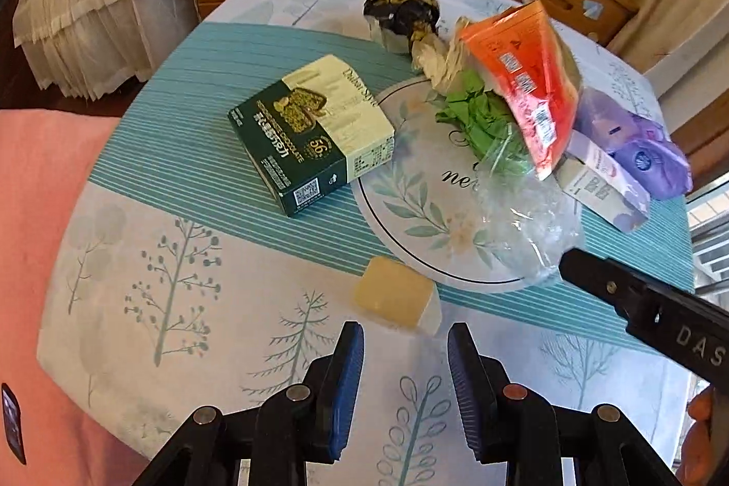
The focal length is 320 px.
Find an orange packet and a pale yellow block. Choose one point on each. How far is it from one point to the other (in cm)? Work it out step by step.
Orange packet: at (515, 44), depth ≈ 16.7 cm
Pale yellow block: at (391, 291), depth ≈ 17.7 cm
Gap in the image plane ≈ 17.8 cm
Depth gap = 17.7 - 16.7 = 1.0 cm
Total distance = √(gap in the image plane² + depth gap²) = √(17.8² + 1.0²) = 17.8 cm
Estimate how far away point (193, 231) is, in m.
0.19
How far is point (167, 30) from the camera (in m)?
0.67
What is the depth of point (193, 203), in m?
0.20
